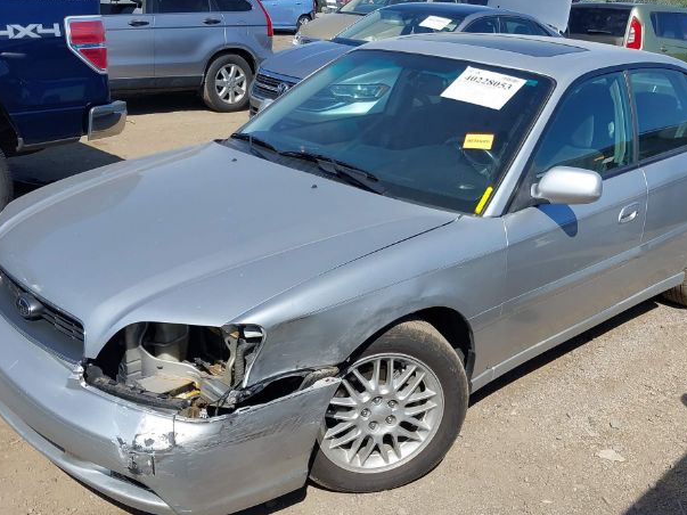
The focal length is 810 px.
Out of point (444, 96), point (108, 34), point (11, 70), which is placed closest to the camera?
point (444, 96)

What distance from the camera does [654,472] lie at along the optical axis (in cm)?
358

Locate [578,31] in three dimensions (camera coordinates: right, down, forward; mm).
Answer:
(3901, -3757, 13382)

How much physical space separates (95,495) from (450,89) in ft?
7.95

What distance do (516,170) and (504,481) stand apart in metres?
1.34

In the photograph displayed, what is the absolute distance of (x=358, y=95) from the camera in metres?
4.26

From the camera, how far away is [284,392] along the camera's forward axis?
108 inches

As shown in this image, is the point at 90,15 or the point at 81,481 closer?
the point at 81,481

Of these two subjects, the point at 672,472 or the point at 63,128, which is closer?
the point at 672,472

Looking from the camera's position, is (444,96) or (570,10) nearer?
(444,96)

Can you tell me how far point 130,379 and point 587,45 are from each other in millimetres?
3118

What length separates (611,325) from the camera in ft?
16.5

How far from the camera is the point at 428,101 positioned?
3.95 metres

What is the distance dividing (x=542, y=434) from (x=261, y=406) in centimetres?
169

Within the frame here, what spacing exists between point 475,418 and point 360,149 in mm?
1402

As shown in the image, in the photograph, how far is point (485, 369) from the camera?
11.7 feet

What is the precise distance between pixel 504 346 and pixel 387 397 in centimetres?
73

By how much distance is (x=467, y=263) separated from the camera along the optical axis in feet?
10.6

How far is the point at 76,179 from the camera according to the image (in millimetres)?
3976

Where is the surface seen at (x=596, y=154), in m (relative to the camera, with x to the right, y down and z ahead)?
(1.24, -0.51, 3.95)

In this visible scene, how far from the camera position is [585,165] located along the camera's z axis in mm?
3868

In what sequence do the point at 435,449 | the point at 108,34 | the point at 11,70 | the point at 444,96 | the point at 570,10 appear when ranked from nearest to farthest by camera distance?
the point at 435,449
the point at 444,96
the point at 11,70
the point at 108,34
the point at 570,10

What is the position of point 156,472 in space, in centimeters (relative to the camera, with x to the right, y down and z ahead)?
(-59, 68, 257)
